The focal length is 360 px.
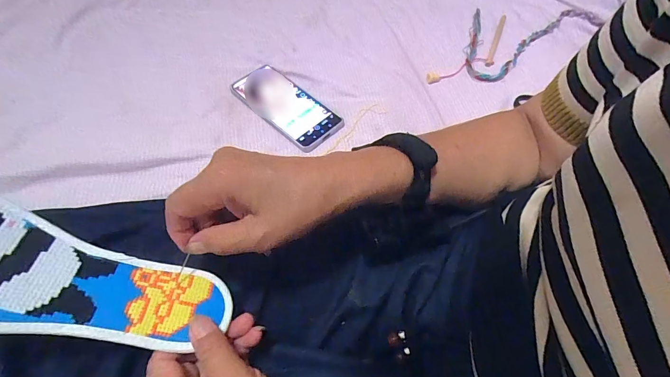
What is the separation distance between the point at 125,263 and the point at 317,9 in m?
0.572

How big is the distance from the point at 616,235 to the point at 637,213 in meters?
0.013

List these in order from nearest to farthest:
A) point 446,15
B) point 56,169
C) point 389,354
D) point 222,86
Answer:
point 389,354
point 56,169
point 222,86
point 446,15

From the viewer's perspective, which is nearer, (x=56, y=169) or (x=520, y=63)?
(x=56, y=169)

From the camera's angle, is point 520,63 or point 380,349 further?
point 520,63

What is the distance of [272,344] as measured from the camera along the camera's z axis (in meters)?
0.286

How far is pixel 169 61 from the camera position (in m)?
0.551

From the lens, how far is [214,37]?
575 millimetres

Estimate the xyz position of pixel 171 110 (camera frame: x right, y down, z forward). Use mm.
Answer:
(-222, -105, 484)

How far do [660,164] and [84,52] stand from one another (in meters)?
0.678

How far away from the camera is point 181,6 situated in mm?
619

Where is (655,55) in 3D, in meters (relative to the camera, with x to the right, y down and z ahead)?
(0.176, -0.073, 0.196)

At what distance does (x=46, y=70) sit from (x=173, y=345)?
1.624 feet

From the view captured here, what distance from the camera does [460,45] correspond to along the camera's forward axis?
24.15 inches

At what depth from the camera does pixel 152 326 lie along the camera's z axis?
0.234 m

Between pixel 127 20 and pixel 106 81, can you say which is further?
pixel 127 20

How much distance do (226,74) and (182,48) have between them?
101 mm

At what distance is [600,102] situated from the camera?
0.766 feet

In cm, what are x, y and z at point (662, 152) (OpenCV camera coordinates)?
(14.1, -1.6, 15.3)

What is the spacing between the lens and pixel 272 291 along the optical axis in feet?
0.961

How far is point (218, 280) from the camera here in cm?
26.8

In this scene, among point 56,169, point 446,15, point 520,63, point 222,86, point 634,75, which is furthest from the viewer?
point 446,15

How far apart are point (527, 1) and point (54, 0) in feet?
2.843
